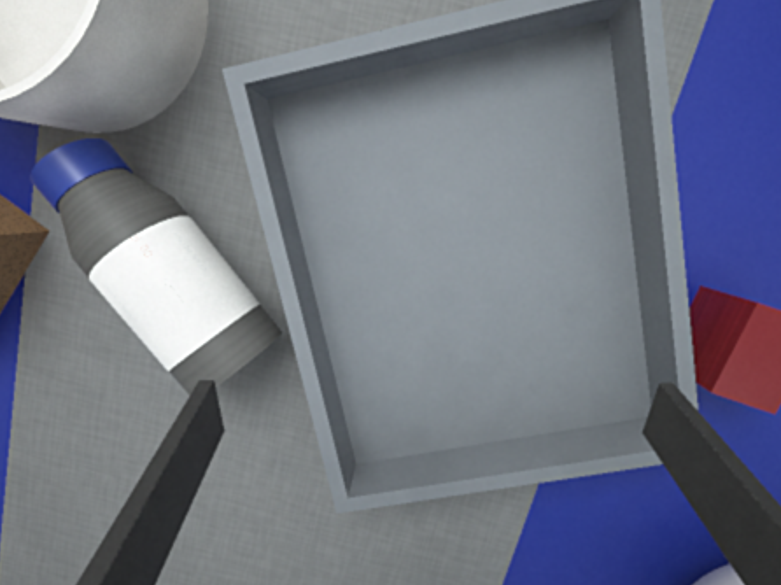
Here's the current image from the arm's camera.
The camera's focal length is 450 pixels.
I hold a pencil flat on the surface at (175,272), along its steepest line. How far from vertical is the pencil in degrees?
51 degrees
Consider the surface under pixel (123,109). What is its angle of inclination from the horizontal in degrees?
89 degrees
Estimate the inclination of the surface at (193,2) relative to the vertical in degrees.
2 degrees
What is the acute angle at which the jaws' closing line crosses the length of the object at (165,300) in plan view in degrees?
53 degrees
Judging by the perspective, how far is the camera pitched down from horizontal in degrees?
78 degrees
